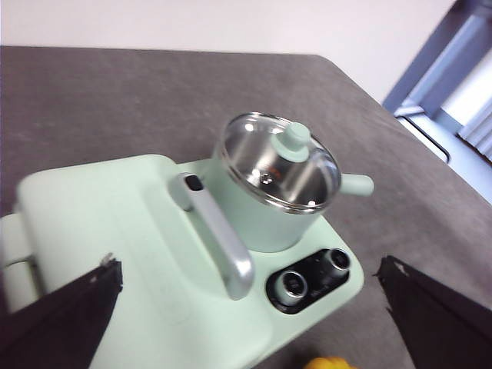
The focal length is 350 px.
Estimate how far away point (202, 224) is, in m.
0.349
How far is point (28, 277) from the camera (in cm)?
29.3
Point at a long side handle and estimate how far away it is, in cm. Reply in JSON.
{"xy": [231, 257], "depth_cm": 32.0}
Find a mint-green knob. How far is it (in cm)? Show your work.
Position in the image: (289, 142)
Edges: (279, 154), (310, 133)
Span in pixels = √((310 − 279)² + (154 − 133)²) = 37 px
Real span ≈ 4.1 cm
Distance from the camera = focal length × real span ÷ span in pixels = 350 × 4.1 ÷ 37 = 38.8 cm
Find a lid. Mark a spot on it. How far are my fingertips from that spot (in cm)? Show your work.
Where the fingertips would meet: at (254, 268), depth ≈ 12.3 cm
Lid: at (270, 154), depth ≈ 40.3 cm
Ahead = object depth − fingertip depth = 40.3 − 12.3 = 28.0 cm
Right of the fingertips ≈ 2.1 cm
Down from the fingertips ≈ -6.5 cm
Straight-line distance = √(ahead² + right² + down²) = √(28.0² + 2.1² + (-6.5)²) = 28.8 cm
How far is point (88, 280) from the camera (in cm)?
10.3
